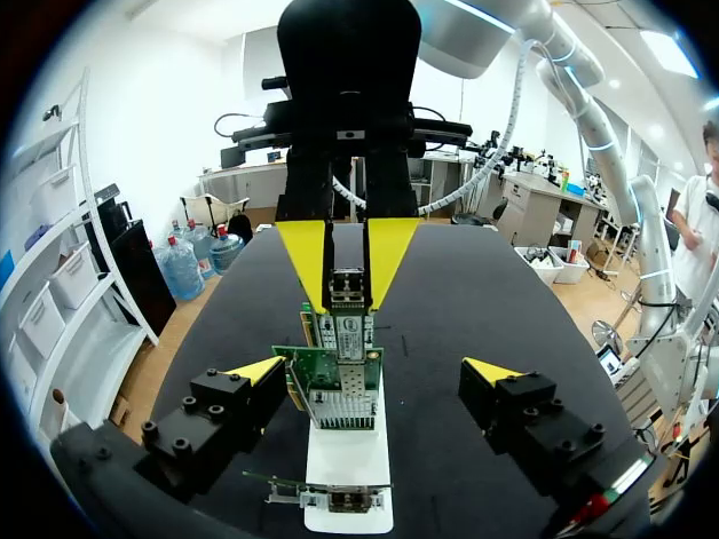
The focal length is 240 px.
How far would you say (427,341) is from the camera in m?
0.314

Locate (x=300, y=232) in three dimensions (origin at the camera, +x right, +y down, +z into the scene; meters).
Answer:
(-0.028, -0.017, 0.109)

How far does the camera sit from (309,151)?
119 mm

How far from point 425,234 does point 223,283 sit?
19.20 inches

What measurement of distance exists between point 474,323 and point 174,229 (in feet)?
7.458

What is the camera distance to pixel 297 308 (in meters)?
0.375

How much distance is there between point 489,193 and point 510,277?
6.573 feet

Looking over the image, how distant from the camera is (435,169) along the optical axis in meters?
2.482

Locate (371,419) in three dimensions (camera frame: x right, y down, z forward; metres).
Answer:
(0.009, 0.130, 0.180)

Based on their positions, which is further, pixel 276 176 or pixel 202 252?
pixel 276 176

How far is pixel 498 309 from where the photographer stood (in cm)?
35.9

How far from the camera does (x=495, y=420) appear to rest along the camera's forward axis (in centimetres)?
6.2

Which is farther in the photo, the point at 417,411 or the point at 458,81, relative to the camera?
the point at 458,81

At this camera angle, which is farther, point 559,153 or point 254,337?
point 559,153

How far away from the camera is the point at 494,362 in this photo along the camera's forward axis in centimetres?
27.3

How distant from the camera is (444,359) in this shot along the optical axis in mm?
286

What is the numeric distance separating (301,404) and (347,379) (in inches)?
2.52

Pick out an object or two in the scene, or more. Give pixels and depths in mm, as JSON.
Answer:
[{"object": "stand", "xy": [347, 462], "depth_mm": 177}, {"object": "small silver optical module", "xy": [347, 293], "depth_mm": 104}]
